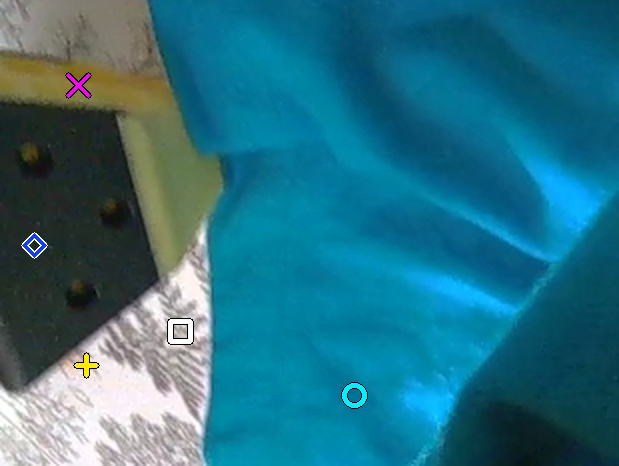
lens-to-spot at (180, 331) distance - 0.227m
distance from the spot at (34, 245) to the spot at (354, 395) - 0.082m
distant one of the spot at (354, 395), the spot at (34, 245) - the spot at (354, 395)
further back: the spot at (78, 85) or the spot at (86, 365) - the spot at (86, 365)
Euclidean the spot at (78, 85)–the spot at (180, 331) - 0.088m
